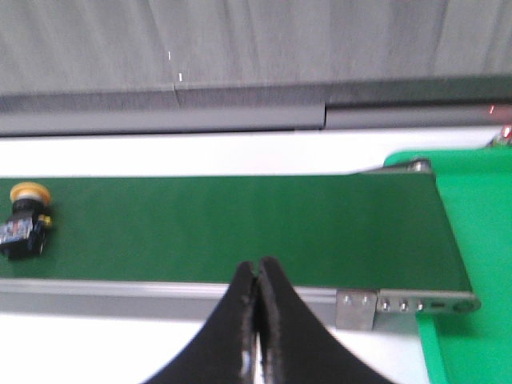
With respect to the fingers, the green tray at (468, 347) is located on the right.
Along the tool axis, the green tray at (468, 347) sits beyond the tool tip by 18 cm.
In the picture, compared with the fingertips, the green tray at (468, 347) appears lower.
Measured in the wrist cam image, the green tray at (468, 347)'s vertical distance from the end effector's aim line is 19 cm down.
